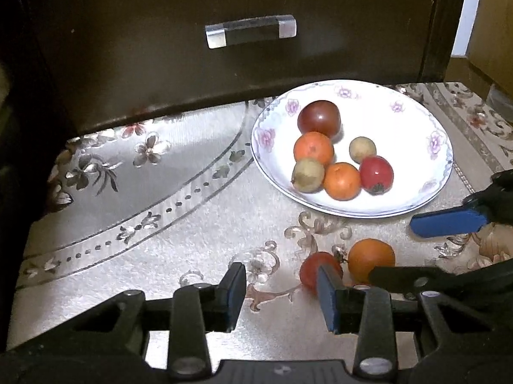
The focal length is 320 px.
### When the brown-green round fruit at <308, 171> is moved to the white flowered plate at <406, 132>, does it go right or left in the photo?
right

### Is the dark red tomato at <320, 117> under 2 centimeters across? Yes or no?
no

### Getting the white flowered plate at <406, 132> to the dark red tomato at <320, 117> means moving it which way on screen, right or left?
left

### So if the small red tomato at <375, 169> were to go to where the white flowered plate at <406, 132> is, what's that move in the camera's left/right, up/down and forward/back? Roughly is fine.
right: 5 centimeters, up: 4 centimeters and forward: 5 centimeters

